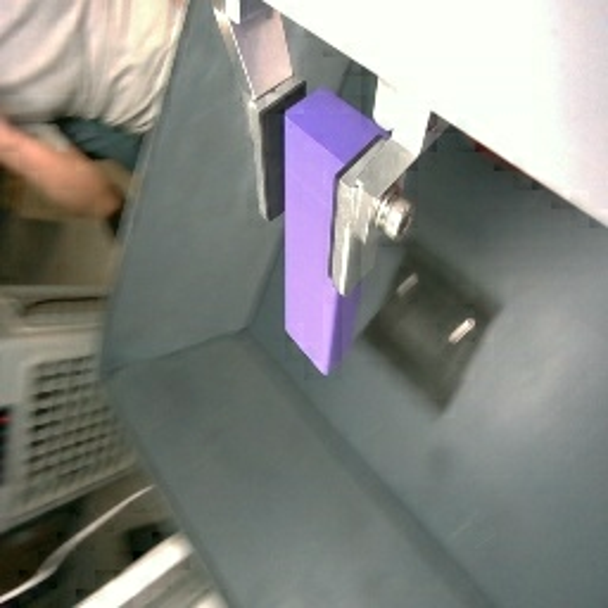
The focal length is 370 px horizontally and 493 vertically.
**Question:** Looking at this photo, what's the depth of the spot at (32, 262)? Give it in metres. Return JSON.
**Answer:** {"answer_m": 2.773}

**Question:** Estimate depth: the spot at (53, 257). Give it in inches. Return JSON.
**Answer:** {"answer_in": 102.7}

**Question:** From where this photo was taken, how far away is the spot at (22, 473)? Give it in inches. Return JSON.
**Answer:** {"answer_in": 43.0}

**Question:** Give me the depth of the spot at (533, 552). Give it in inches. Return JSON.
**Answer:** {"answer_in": 15.8}

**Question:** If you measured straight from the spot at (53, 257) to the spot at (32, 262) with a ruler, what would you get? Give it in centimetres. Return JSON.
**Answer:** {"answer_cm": 31.9}

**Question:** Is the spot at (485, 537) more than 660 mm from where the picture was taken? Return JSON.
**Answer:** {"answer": false}

